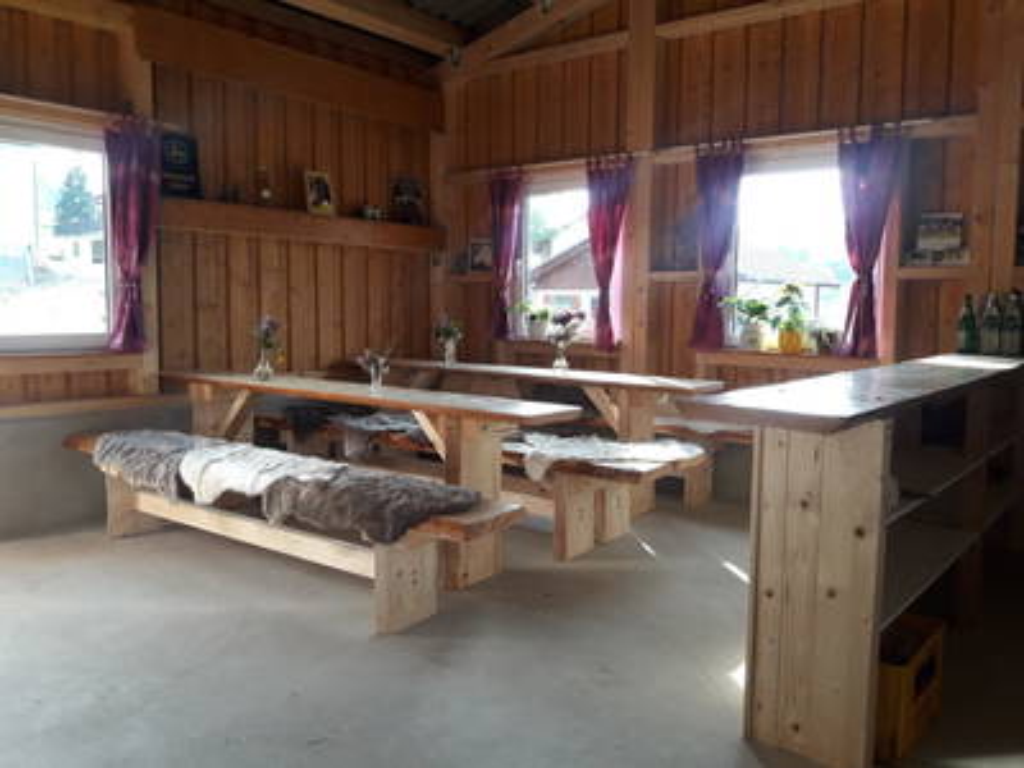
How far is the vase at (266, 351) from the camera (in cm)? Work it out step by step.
Endpoints: (270, 315), (264, 380)
Actual size ≈ 33.9 cm
Size in the image = √((270 - 264)² + (380 - 315)²) = 65 px
Focal length ≈ 830 px
Depth = focal length · actual size / size in the image = 830 · 33.9 / 65 = 432.9 cm
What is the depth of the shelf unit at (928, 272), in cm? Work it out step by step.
Endpoints: (896, 273), (969, 272)
Actual size ≈ 36.6 cm
Size in the image = √((969 - 896)² + (273 - 272)²) = 73 px
Depth = focal length · actual size / size in the image = 830 · 36.6 / 73 = 416.1 cm
